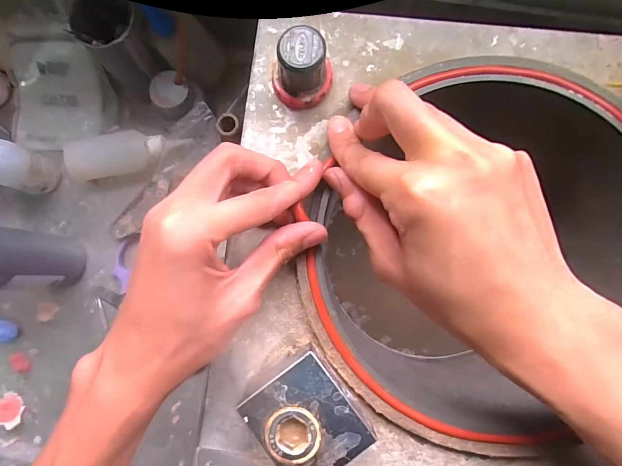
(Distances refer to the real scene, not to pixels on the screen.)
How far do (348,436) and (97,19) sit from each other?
1.498ft

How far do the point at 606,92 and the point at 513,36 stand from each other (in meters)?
0.064

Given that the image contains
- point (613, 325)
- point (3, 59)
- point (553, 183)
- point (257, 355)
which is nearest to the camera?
point (613, 325)

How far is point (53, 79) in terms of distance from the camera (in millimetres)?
476

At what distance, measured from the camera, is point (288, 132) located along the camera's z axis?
0.236 metres

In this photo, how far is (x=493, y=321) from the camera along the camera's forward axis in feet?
0.544

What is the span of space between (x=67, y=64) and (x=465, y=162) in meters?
0.530

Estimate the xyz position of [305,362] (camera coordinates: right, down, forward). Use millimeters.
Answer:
(-3, 60, 173)

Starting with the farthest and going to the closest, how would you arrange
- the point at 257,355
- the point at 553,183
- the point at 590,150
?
the point at 553,183
the point at 590,150
the point at 257,355

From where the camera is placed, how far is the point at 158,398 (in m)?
0.181

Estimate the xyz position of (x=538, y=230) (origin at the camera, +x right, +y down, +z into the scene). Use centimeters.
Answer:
(9.7, -0.1, 16.7)

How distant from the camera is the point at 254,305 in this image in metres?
0.195

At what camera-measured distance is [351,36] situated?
0.798 feet

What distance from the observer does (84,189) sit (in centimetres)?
49.1

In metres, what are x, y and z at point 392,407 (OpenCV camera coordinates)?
(0.045, 0.099, 0.216)

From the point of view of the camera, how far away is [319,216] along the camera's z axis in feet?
0.738

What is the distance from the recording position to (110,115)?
481mm

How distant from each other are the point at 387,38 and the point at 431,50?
0.029 meters

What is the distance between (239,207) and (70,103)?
1.470ft

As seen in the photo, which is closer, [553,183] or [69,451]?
[69,451]

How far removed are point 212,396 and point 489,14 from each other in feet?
1.438

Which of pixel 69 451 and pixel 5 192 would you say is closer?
pixel 69 451
